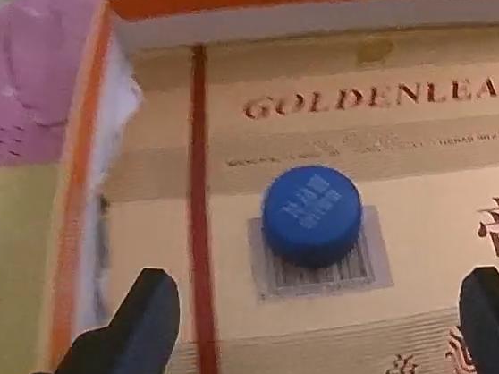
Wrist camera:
Could you tell me whether the blue cap would fit into a gap 4.9 cm wide?
(A) No
(B) Yes

B

